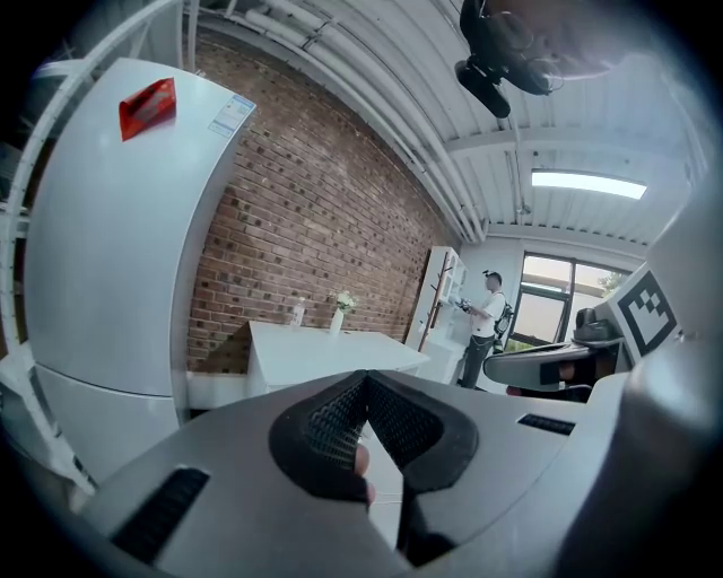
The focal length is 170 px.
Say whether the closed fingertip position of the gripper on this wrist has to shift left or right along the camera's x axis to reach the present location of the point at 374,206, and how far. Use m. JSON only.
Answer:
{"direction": "right", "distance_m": 0.093}

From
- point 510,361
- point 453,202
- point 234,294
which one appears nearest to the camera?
point 510,361

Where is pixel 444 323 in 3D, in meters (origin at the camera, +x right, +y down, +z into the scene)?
(1.216, 0.522, 2.369)

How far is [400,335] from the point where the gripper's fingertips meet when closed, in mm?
2063

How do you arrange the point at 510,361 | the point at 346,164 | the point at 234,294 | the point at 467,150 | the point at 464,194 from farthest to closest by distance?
the point at 464,194, the point at 467,150, the point at 346,164, the point at 234,294, the point at 510,361

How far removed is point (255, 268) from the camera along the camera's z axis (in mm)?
888

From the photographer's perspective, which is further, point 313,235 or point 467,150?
point 467,150

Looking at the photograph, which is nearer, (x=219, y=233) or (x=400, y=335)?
(x=219, y=233)

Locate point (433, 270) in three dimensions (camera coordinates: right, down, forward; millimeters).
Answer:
(880, -227, 2033)

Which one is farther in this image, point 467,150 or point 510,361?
point 467,150

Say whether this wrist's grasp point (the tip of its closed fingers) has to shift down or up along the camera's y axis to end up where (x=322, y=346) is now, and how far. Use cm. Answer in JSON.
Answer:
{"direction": "down", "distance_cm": 28.3}

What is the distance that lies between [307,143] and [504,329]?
321.2 cm

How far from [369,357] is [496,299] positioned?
2.016 m

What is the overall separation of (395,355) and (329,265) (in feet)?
2.642

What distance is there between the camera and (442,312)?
95.02 inches

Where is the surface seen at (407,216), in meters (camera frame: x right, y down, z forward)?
(0.474, -0.774, 1.709)

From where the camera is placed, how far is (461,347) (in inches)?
79.38

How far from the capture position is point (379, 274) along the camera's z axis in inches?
62.50

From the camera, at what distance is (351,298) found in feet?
3.895

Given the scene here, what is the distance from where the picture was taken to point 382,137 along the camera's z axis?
1273 millimetres

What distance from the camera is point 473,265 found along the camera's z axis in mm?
2740

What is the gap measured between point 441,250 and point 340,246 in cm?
139.4

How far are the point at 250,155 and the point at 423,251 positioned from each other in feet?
6.371

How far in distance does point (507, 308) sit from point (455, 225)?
1.527m

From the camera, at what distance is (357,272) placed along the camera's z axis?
1.406m

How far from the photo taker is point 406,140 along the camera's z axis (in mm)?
1243

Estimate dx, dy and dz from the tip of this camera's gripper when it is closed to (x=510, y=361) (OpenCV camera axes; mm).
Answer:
(121, 11, 5)
